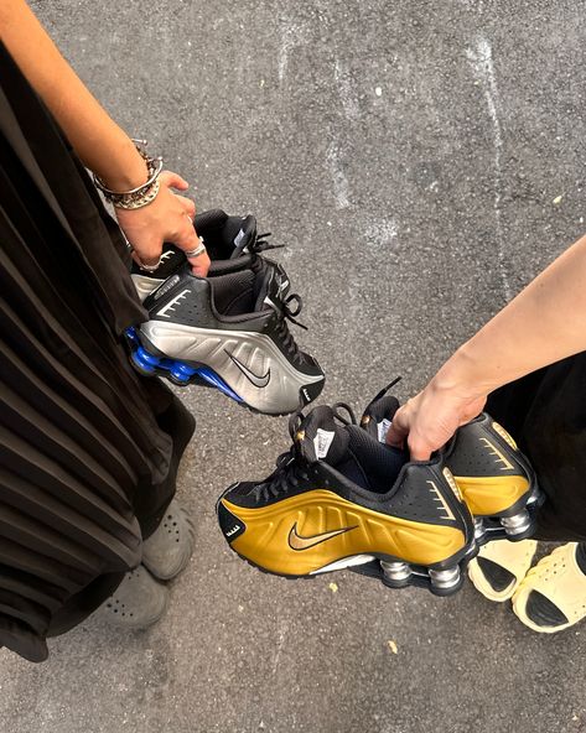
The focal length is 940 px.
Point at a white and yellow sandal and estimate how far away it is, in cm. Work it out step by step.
Pixel: (501, 567)
Edges: (477, 589), (534, 540)
Span in pixels = √((534 - 477)² + (589 - 540)²) = 75 px
Real span ≈ 11.1 cm
Depth = focal length × real span / span in pixels = 940 × 11.1 / 75 = 139.1 cm
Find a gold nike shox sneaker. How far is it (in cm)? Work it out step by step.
Pixel: (351, 509)
Edges: (227, 489), (472, 531)
Span in pixels = √((472 - 227)² + (531 - 489)²) = 249 px
Real span ≈ 29.8 cm
Depth = focal length × real span / span in pixels = 940 × 29.8 / 249 = 112.5 cm
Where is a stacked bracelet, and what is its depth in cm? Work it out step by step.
Pixel: (140, 191)
Edges: (114, 204), (161, 157)
Span in pixels = √((161 - 114)² + (204 - 157)²) = 66 px
Real span ≈ 6.8 cm
Depth = focal length × real span / span in pixels = 940 × 6.8 / 66 = 96.8 cm
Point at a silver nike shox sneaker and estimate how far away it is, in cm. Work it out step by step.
Pixel: (231, 338)
Edges: (144, 303), (322, 373)
Span in pixels = √((322 - 144)² + (373 - 303)²) = 191 px
Real span ≈ 23.3 cm
Depth = focal length × real span / span in pixels = 940 × 23.3 / 191 = 114.7 cm
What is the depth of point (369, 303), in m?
1.543
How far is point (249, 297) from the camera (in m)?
1.152
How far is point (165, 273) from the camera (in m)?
1.059
